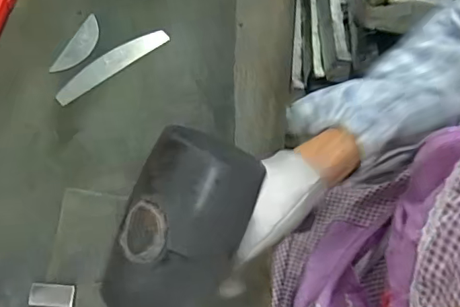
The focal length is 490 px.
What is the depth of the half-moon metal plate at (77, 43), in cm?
59.6
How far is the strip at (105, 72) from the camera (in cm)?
58.6
